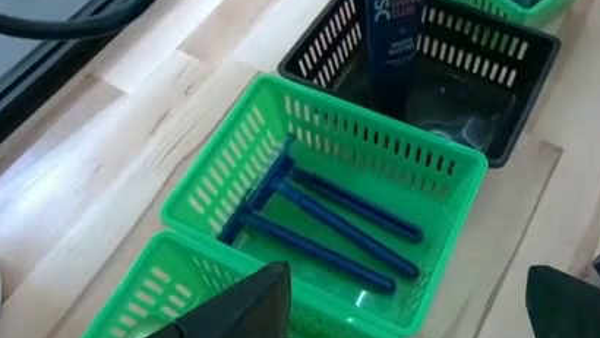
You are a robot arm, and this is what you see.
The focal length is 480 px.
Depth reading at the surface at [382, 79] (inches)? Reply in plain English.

It's 12.7in away.

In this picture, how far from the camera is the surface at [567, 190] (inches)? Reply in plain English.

Roughly 11.7in from the viewpoint.

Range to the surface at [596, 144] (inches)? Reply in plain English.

12.3in.

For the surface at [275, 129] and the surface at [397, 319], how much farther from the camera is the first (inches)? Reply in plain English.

Close to 2.5in.

